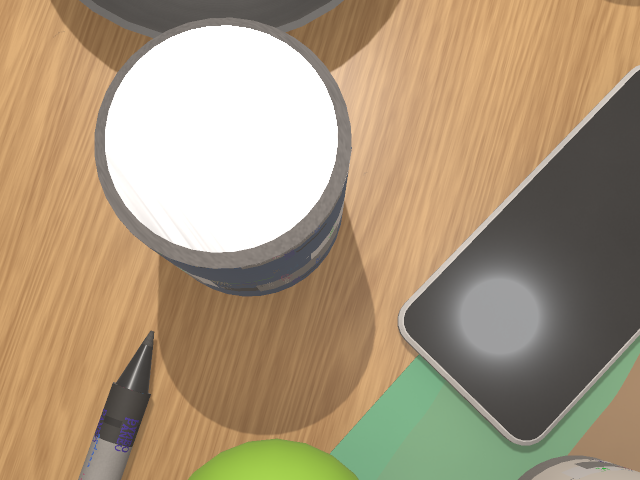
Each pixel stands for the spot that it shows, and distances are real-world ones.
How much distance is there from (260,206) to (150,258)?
122mm

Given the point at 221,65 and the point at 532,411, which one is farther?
the point at 532,411

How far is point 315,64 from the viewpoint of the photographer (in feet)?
0.838

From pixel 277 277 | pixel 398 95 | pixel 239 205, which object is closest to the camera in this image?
pixel 239 205

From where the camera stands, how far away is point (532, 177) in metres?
0.352

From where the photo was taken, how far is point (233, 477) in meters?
0.287

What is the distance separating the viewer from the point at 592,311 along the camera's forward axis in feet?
1.128

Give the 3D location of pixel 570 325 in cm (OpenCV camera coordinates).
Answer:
(9.7, 3.3, 34.3)

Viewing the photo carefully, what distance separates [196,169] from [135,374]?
0.119 m

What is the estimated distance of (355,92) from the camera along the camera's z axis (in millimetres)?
367

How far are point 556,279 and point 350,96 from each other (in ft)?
0.364

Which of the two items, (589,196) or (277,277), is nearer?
(277,277)

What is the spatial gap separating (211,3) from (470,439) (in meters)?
0.203

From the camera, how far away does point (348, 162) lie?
25.4cm

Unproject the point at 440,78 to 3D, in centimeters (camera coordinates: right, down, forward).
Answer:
(5.0, -6.7, 36.7)

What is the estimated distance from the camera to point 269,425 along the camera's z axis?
348 millimetres

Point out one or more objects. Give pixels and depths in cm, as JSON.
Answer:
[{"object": "can", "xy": [227, 153], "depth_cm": 25.0}]

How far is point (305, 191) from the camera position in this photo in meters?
0.249
